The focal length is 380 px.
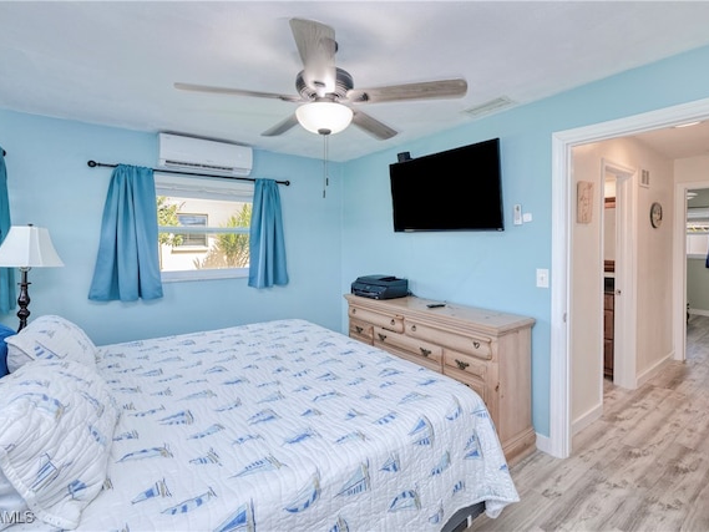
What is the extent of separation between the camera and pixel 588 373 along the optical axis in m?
2.98

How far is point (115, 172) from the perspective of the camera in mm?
3045

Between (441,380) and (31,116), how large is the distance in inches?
133

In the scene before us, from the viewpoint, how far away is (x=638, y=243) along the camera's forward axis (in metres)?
3.60

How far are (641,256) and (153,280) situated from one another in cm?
451

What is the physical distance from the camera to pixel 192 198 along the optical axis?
3.56 metres

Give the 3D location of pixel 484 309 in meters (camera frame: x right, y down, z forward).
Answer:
(1.00, 0.34, 2.94)

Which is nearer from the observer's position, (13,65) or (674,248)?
(13,65)

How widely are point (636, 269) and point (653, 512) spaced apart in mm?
2264

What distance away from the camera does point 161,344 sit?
2510mm

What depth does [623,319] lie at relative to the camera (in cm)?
358

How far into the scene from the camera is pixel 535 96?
8.16 feet

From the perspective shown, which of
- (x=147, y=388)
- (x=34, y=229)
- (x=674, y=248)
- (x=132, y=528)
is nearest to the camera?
(x=132, y=528)

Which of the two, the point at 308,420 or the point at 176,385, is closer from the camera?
the point at 308,420

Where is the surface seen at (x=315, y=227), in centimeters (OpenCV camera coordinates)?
(-44, -44, 426)

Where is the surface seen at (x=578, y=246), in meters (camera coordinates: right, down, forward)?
(1.63, -0.14, 2.77)

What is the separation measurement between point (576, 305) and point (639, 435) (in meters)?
1.04

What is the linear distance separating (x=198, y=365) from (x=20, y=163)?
213 cm

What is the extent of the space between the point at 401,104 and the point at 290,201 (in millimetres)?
1829

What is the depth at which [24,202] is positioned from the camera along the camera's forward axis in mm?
2734

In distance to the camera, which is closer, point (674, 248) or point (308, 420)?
point (308, 420)

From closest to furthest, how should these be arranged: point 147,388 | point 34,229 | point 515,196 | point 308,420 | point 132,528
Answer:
point 132,528 < point 308,420 < point 147,388 < point 34,229 < point 515,196

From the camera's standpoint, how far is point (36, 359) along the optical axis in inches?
64.3
